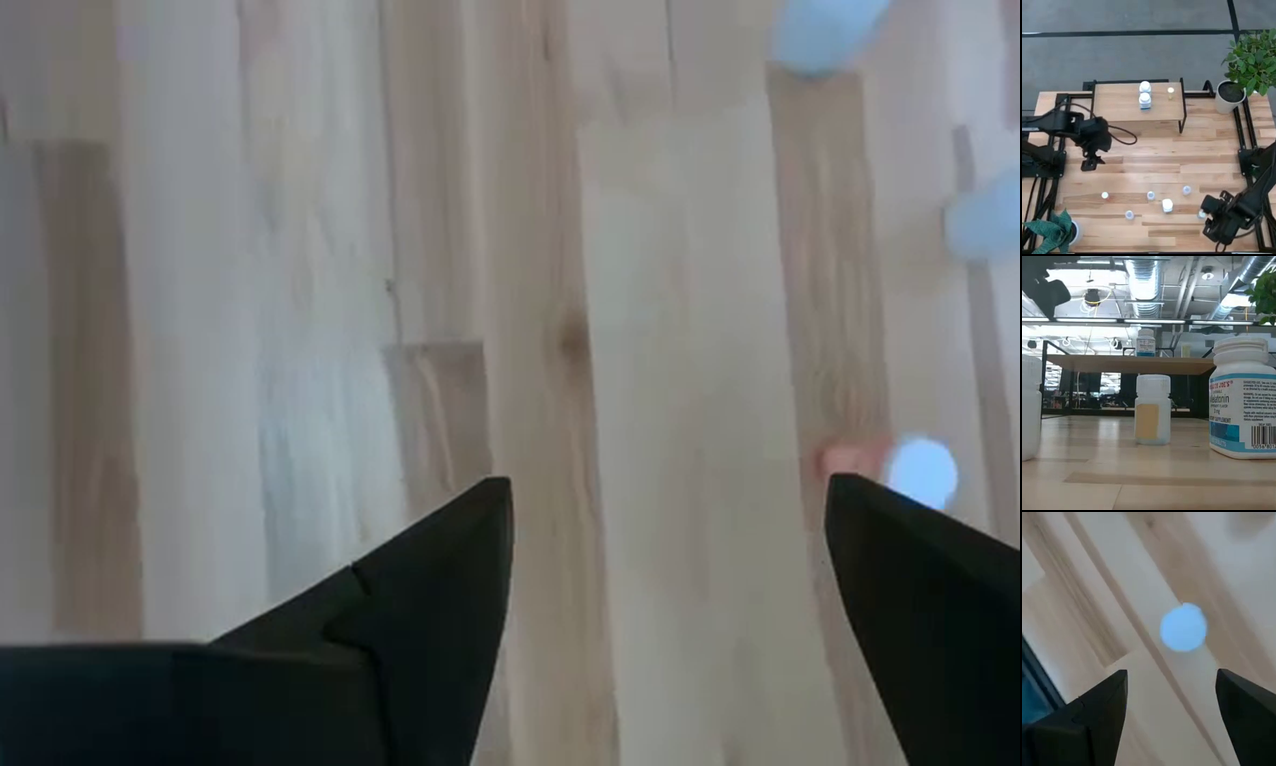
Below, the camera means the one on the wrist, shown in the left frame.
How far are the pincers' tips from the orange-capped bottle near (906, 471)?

16.9 centimeters

